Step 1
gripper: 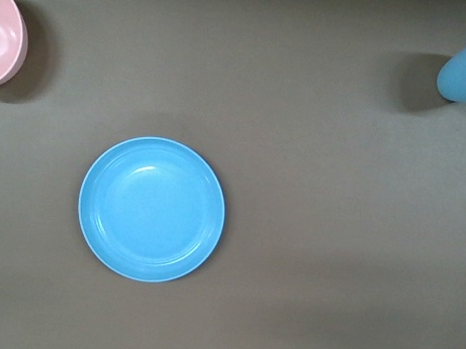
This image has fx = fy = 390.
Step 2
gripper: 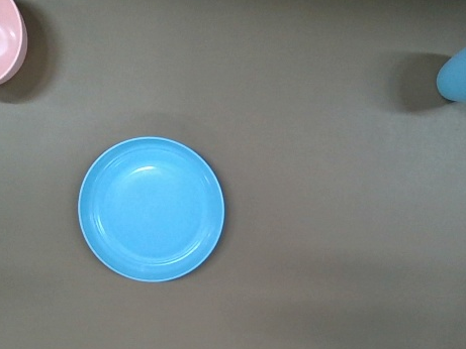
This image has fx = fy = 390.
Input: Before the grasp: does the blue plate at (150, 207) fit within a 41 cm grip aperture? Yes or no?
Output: Yes.
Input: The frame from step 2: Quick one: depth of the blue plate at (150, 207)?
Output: About 54.8 cm.
